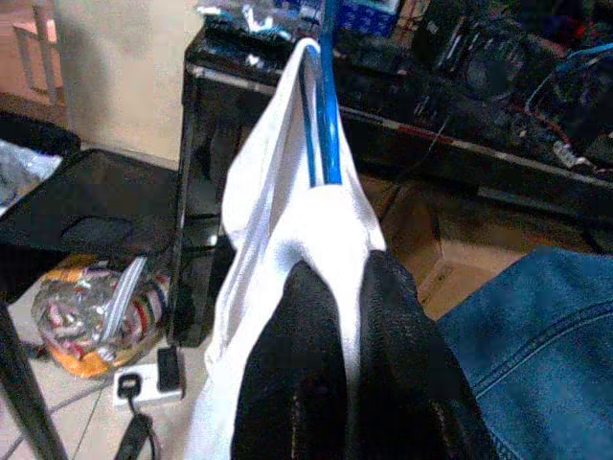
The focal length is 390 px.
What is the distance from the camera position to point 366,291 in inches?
3.01

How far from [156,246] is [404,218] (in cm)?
63.0

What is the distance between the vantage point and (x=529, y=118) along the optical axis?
0.654 metres

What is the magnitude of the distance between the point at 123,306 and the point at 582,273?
760 millimetres

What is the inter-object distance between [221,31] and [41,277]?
0.832m

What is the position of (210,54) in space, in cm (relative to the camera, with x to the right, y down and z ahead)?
(-13.2, -23.5, 52.7)

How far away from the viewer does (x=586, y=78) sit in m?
0.610

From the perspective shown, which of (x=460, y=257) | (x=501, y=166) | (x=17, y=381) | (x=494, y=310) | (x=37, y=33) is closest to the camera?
(x=17, y=381)

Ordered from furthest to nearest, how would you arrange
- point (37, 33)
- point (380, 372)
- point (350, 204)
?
point (37, 33) → point (350, 204) → point (380, 372)

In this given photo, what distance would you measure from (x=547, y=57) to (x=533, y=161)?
251 millimetres

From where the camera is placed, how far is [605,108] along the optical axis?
57.4 centimetres

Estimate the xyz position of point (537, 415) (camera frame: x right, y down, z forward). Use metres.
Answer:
(0.188, 0.154, 0.315)

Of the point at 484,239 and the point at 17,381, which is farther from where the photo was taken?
the point at 484,239

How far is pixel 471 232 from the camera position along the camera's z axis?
873 millimetres

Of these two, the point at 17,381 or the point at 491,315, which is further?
the point at 491,315

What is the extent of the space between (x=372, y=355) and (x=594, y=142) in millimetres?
692

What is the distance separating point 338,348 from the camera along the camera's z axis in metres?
0.067

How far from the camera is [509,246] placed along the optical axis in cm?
87.3

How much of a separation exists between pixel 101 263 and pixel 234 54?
2.113 ft

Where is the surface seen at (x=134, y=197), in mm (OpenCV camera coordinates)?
(-460, -76, 1030)

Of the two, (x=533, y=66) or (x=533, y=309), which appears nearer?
(x=533, y=309)

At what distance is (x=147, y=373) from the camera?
87.8cm

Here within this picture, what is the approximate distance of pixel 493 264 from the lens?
2.693 feet
